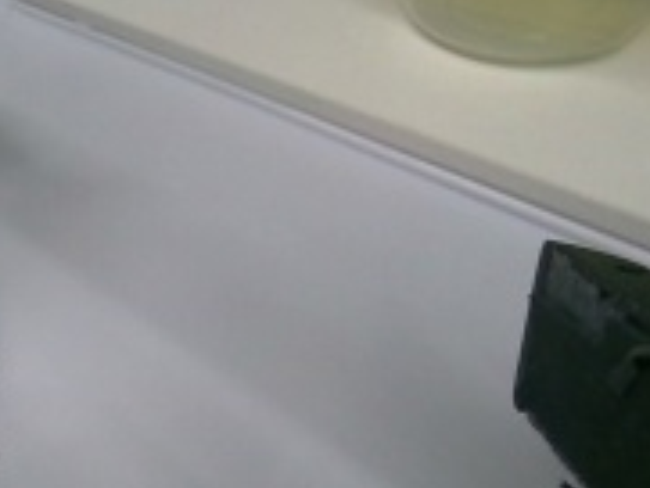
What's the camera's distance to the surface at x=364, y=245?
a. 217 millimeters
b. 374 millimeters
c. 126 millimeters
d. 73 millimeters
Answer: a
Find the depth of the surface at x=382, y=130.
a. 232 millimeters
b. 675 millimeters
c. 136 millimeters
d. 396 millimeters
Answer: a
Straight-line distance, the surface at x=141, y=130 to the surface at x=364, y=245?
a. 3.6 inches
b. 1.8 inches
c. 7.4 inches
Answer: a
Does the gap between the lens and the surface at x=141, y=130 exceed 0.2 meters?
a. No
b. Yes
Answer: b
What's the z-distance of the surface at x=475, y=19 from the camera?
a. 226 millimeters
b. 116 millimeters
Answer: a
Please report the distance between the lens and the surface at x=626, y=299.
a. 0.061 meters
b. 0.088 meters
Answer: b
